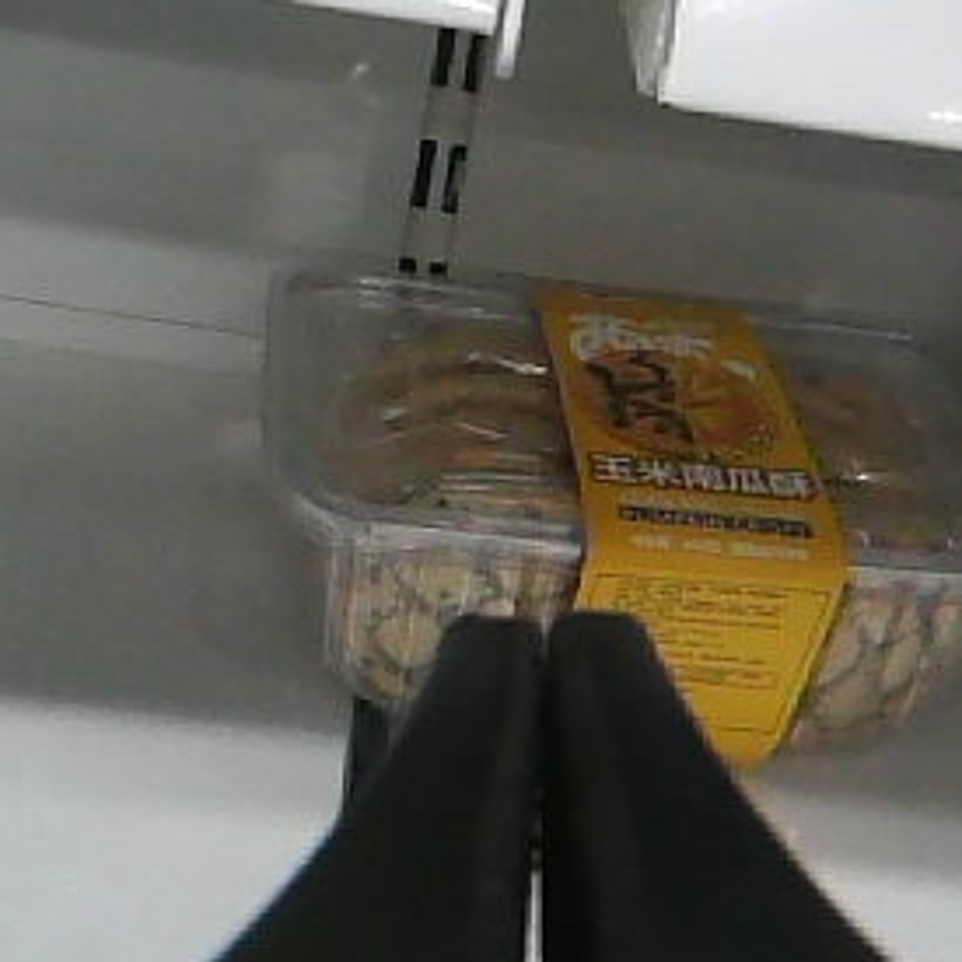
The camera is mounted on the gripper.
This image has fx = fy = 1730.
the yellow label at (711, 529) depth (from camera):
46.6 cm
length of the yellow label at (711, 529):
15.3 cm
